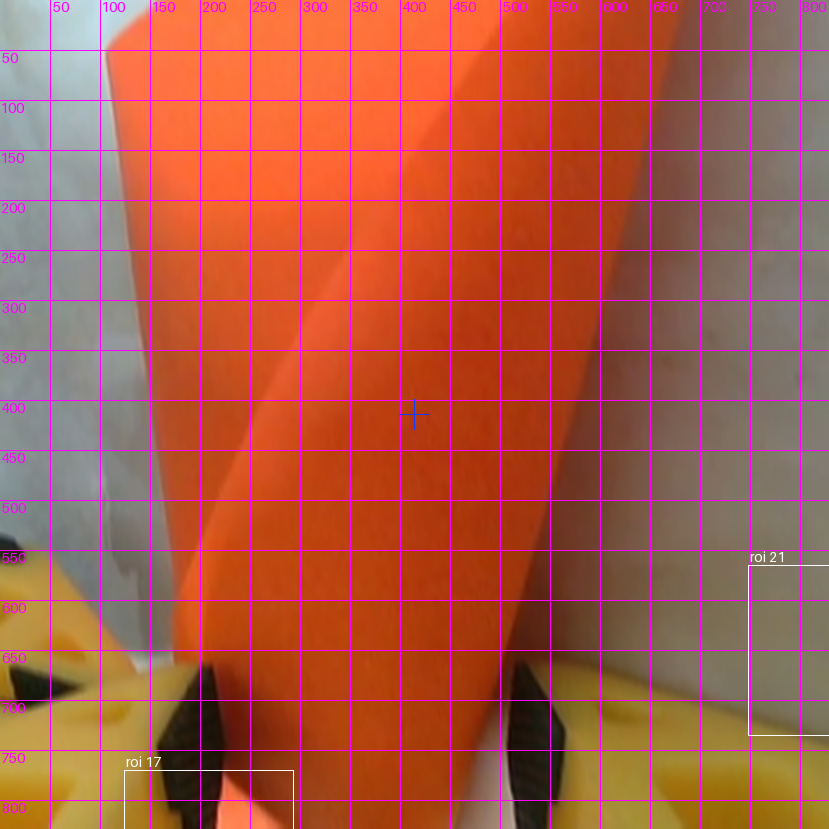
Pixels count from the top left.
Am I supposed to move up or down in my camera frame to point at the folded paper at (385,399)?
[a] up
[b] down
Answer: a
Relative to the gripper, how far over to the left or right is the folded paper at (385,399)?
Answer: right 0.1 centimetres
